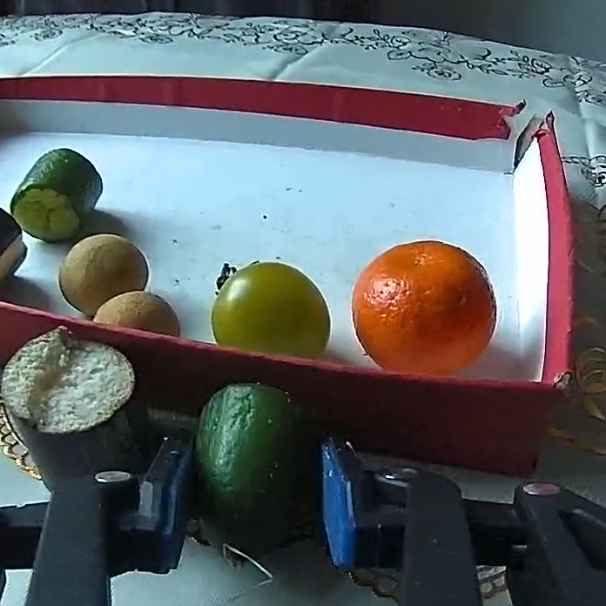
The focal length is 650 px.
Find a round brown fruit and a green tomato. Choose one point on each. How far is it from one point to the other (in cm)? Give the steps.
Round brown fruit: pixel (151, 309), depth ≈ 19.7 cm
Green tomato: pixel (267, 309), depth ≈ 19.0 cm
Gap in the image plane ≈ 3.5 cm
Depth gap = 19.7 - 19.0 = 0.7 cm
Straight-line distance = √(gap in the image plane² + depth gap²) = √(3.5² + 0.7²) = 3.6 cm
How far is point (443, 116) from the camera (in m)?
0.305
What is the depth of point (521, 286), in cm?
23.5
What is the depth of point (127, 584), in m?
0.147
